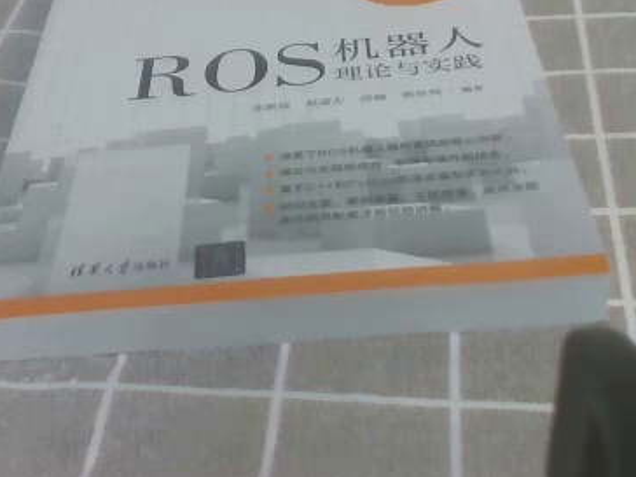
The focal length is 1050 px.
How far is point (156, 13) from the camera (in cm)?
43.0
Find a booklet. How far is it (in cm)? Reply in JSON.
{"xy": [287, 135], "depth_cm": 35.3}
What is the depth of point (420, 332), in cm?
30.1
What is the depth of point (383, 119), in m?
0.35
